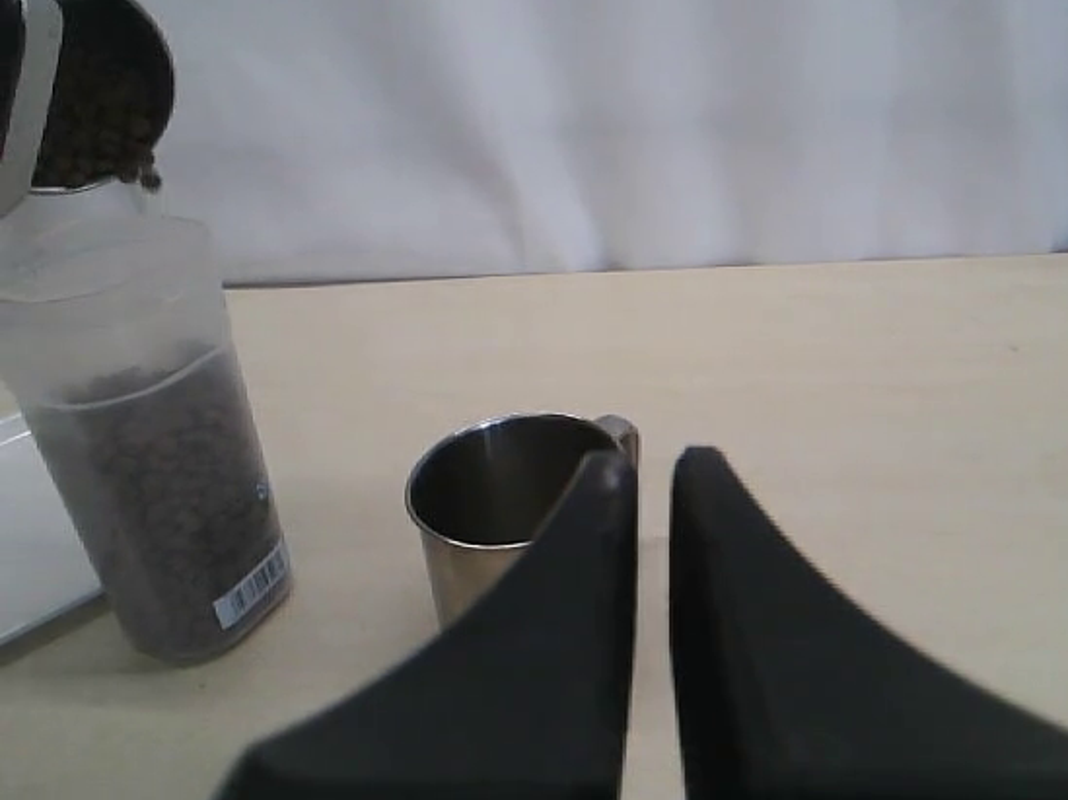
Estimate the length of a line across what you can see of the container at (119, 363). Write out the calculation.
True span ≈ 18.4 cm
Edges: (84, 220), (193, 660)
Span in the image = √((193 − 84)² + (660 − 220)²) = 453 px
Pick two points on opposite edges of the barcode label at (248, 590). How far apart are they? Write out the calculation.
True span ≈ 3.8 cm
Edges: (219, 618), (286, 556)
Span in the image = √((286 − 219)² + (618 − 556)²) = 91 px
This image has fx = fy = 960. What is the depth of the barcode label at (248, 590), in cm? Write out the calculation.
Distance = focal length × true span ÷ span in the image = 960 × 3.8 ÷ 91 = 40.1 cm
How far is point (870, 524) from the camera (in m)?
0.434
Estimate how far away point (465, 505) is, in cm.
39.1
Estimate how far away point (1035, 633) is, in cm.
36.9
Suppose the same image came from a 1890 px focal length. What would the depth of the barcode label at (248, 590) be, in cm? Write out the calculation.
Distance = focal length × true span ÷ span in the image = 1890 × 3.8 ÷ 91 = 78.9 cm
